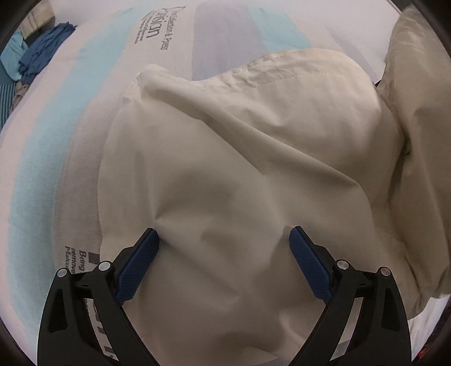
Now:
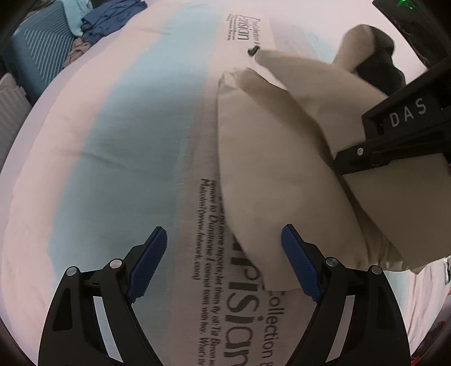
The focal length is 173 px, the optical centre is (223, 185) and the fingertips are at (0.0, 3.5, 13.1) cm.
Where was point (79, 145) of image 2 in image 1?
[7, 212]
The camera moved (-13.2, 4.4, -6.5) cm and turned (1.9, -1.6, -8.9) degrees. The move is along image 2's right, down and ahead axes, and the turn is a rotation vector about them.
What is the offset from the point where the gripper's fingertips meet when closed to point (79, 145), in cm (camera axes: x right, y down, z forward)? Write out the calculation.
In image 1: (7, 212)
Lens distortion: too large to triangulate
Depth by eye ≈ 16.8 cm
Right of the camera ≈ -19.4 cm
Down from the camera ≈ -5.3 cm
Offset = (right, down, depth) − fingertips = (-19.4, -5.3, 16.8) − (0.0, 3.5, 13.1) = (-19.4, -8.8, 3.7) cm
Between the fingers? no
